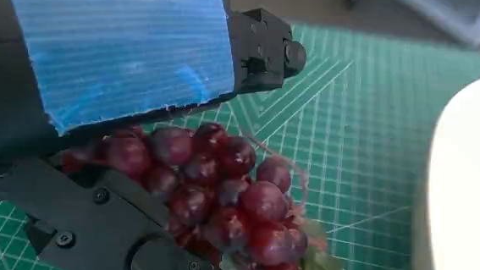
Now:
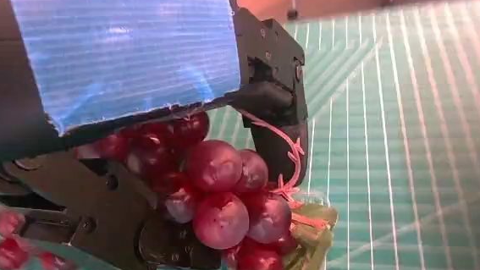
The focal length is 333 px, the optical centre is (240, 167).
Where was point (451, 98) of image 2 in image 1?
[396, 129]
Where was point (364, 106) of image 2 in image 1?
[328, 119]
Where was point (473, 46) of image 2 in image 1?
[420, 88]
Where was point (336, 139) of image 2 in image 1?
[302, 145]
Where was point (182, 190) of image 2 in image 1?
moved
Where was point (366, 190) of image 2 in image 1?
[319, 193]
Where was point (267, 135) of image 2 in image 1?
moved
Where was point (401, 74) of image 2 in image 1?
[362, 98]
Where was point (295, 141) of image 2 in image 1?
moved
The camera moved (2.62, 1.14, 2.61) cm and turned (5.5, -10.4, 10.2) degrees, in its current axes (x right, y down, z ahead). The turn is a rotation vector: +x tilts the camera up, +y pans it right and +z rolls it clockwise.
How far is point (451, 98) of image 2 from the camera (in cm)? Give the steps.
In image 1: (396, 129)
Lens distortion: small
With the camera's turn undone = (396, 129) rotated by (-5.5, 10.4, -10.2) degrees = (467, 123)
Disparity in y = 123 − 98 = 25 px
Pixels from centre = 123 − 167 = -44 px
Depth = (focal length × move down − pixels from centre × move ahead) ÷ disparity = (333 × 1.14 − (-44) × 2.61) ÷ 25 = (379.62 − (-114.84)) ÷ 25 = 494.46 ÷ 25 = 19.8 cm
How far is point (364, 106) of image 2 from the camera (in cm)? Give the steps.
In image 1: (328, 119)
Lens distortion: small
With the camera's turn undone = (328, 119) rotated by (-5.5, 10.4, -10.2) degrees = (387, 128)
Disparity in x = 387 − 364 = 23 px
Pixels from centre = 387 − 240 = 147 px
Depth = (focal length × move right − pixels from centre × move ahead) ÷ disparity = (333 × 2.62 − 147 × 2.61) ÷ 23 = (872.46 − 383.67) ÷ 23 = 488.79 ÷ 23 = 21.3 cm
